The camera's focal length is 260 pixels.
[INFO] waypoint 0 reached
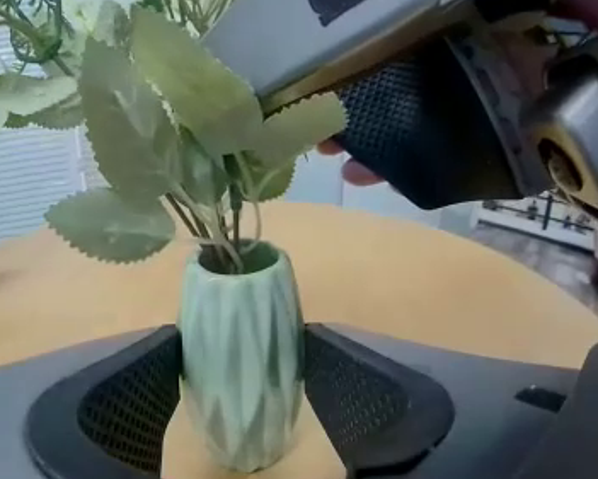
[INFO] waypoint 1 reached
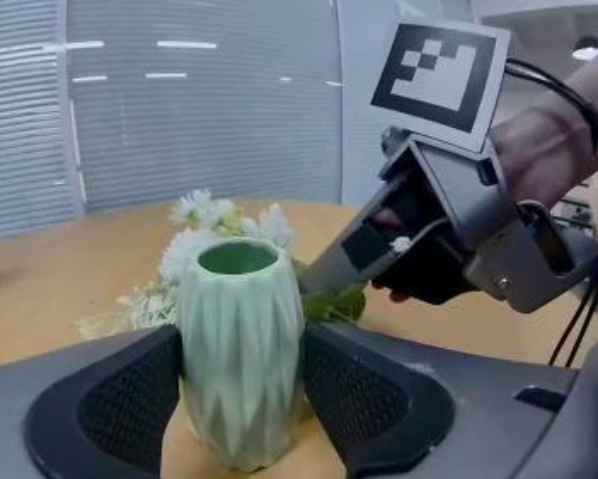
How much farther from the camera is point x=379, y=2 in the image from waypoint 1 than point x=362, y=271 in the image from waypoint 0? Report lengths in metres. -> 0.708 m
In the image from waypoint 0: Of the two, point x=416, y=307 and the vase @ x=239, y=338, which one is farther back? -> Point x=416, y=307
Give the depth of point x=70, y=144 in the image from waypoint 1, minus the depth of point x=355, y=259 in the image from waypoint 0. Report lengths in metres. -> 0.137 m
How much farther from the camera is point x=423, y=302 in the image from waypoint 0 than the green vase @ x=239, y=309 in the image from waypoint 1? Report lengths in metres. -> 0.192 m
